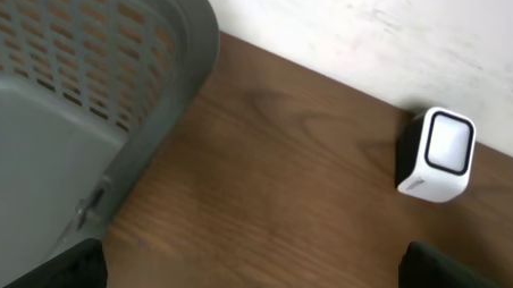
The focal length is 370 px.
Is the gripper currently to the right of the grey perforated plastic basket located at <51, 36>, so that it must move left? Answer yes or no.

yes

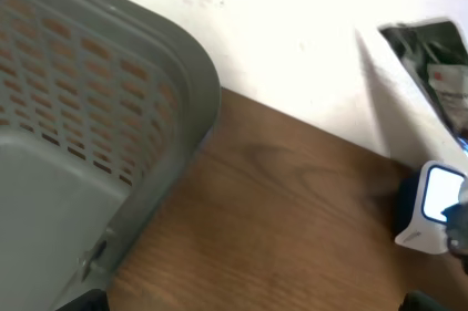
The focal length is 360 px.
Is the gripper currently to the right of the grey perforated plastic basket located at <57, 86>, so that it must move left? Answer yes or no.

yes

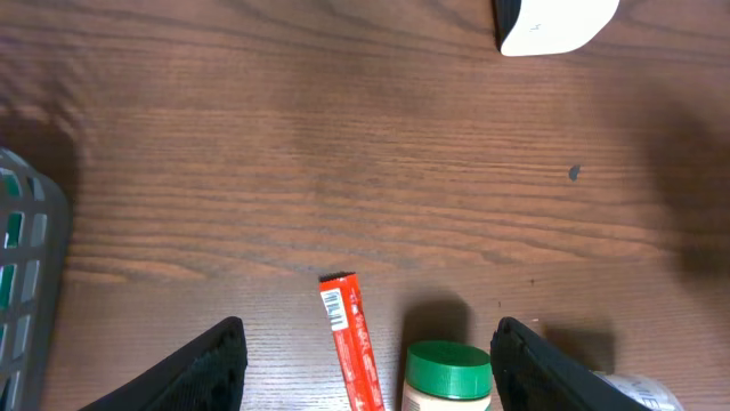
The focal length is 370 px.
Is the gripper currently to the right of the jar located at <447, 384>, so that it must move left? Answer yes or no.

no

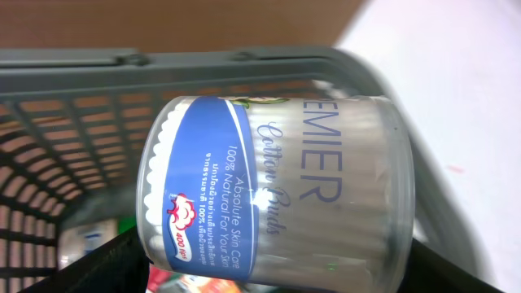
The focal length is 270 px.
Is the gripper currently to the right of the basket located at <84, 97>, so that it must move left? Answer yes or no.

yes

